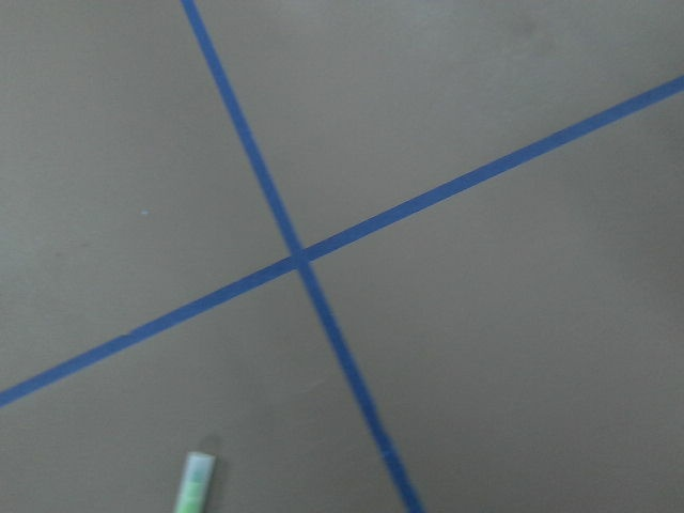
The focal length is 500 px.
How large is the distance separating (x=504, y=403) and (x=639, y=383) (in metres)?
0.081

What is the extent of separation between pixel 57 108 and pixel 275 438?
31.8 cm

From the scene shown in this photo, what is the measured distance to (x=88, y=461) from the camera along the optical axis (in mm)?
336

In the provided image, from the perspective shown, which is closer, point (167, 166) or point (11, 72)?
point (167, 166)

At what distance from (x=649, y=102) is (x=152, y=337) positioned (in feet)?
1.251

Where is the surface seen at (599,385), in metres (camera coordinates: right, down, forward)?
(0.157, 0.078, 0.303)

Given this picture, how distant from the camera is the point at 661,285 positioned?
31.1 centimetres

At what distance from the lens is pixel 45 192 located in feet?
1.275

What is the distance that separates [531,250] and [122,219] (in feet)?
0.970

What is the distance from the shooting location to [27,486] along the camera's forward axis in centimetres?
33.8

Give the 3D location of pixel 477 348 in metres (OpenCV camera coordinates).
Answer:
(0.087, 0.058, 0.318)

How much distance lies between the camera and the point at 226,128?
380mm

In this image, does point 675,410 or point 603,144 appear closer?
point 675,410

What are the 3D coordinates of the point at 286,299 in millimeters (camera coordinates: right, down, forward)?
(-38, 28, 343)

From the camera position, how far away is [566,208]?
0.330 meters

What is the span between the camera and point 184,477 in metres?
0.316

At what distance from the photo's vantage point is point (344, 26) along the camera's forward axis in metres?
0.386

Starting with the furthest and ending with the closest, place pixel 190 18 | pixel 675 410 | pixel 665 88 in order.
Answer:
pixel 190 18 > pixel 665 88 > pixel 675 410

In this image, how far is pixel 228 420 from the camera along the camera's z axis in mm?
330

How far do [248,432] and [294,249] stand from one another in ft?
0.414

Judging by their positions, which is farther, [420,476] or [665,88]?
[665,88]

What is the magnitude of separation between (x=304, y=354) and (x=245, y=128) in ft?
0.578

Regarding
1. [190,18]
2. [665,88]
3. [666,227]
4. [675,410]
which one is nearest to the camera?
[675,410]
